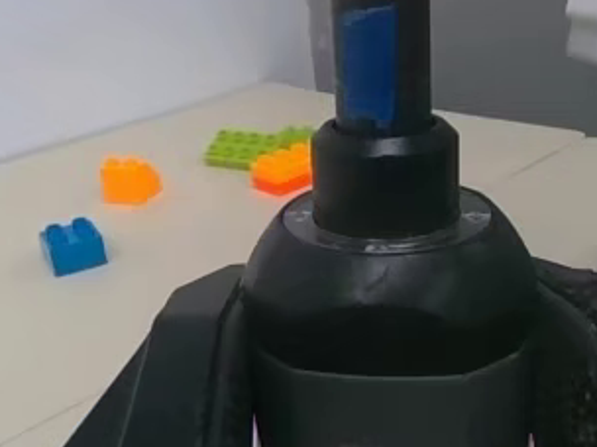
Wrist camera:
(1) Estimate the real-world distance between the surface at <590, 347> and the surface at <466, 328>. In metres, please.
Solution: 0.012 metres
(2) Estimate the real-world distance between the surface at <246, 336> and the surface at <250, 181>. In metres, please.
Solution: 0.535 metres
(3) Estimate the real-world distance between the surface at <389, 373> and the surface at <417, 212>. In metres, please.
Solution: 0.016 metres
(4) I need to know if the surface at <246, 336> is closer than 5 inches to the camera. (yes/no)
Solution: yes
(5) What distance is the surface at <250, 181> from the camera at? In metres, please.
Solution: 0.617 metres
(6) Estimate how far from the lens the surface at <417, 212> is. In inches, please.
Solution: 3.1 inches
